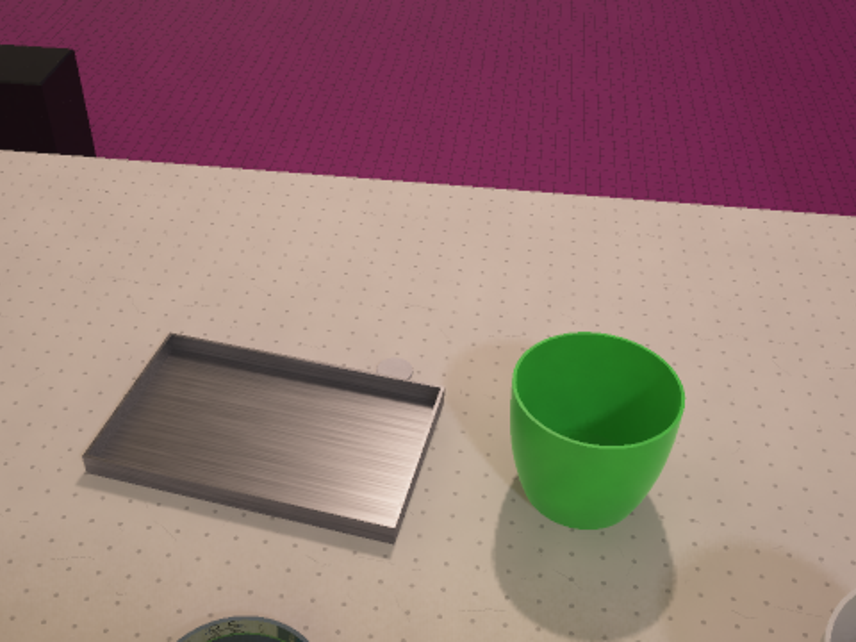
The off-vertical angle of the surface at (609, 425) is 15 deg.
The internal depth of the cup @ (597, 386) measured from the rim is 2.5 inches.
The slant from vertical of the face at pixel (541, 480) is 9 deg.
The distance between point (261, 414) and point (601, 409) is 7.7 inches.
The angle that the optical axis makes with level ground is 39 deg.
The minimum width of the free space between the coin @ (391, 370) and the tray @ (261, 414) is 0.3 inches.
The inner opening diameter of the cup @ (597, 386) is 3.2 inches.
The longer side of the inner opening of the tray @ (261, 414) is 6.8 inches.
